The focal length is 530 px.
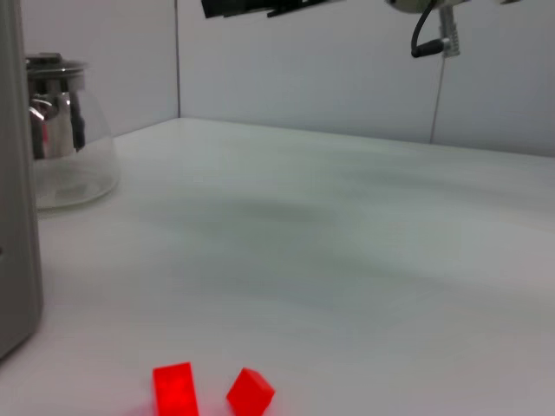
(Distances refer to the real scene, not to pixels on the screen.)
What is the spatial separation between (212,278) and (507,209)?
0.302 metres

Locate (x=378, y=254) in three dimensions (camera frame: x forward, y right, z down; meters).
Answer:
(0.394, 0.079, 0.032)

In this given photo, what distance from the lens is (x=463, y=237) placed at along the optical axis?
1.418ft

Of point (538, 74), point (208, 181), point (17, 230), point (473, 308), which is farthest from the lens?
point (538, 74)

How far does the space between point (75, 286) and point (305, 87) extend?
1.753 ft

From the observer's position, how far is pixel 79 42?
24.31 inches

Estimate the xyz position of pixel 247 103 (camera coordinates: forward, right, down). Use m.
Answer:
(0.816, -0.038, -0.168)

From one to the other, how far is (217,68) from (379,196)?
0.403 metres

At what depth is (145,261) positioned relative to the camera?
0.370 m

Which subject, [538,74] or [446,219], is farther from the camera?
[538,74]

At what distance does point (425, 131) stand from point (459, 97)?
63 millimetres

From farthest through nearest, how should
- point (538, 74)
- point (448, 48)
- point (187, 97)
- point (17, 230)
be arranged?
point (187, 97) → point (538, 74) → point (448, 48) → point (17, 230)

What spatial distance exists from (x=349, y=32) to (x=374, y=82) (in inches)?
3.04

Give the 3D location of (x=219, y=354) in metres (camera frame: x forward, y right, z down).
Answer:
(0.275, -0.027, 0.074)

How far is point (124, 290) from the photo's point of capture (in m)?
0.332

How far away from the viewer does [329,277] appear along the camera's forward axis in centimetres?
35.8

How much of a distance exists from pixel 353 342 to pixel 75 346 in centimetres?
14.7

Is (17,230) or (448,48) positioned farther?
(448,48)

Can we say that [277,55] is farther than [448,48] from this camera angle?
Yes

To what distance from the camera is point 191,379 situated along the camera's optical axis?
0.223 meters

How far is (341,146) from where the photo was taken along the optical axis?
710 mm

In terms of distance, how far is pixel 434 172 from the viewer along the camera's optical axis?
0.605m

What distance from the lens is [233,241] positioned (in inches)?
16.01
